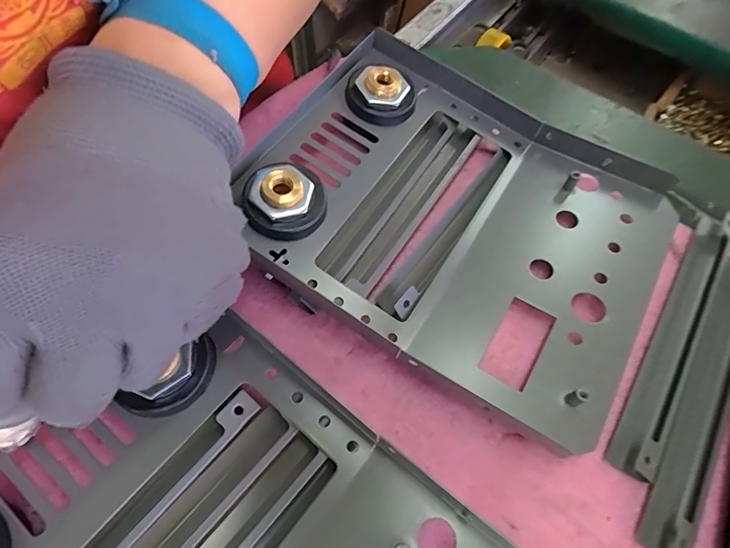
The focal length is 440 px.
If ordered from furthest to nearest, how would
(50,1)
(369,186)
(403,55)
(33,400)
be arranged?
(403,55) > (369,186) > (50,1) > (33,400)

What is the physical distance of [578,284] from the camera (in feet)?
0.678

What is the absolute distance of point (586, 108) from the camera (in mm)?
281

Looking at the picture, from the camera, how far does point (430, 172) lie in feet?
0.804

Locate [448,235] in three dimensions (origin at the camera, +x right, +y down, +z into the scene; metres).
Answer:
(0.042, -0.020, 0.226)

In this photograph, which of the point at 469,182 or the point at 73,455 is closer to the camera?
the point at 73,455

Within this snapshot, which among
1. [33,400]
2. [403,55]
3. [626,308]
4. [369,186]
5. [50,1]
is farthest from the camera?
[403,55]

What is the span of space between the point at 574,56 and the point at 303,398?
0.422 meters

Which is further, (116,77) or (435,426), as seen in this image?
(435,426)

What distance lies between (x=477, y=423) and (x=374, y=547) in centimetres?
6.3

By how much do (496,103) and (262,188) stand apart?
140mm

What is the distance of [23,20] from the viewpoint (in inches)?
5.61

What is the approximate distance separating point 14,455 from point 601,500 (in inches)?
8.53

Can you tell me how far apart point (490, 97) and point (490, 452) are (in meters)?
0.181

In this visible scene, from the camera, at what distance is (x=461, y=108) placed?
252mm

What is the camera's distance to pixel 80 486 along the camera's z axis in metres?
0.154

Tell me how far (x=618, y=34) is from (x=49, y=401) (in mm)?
436

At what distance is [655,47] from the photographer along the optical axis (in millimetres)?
349

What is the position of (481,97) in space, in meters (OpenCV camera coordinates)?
(0.064, -0.098, 0.246)

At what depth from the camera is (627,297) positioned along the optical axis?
0.198 m

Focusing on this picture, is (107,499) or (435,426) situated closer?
(107,499)

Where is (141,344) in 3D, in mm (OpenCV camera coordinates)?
(-66, 21, 130)

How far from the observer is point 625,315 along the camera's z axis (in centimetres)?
19.2
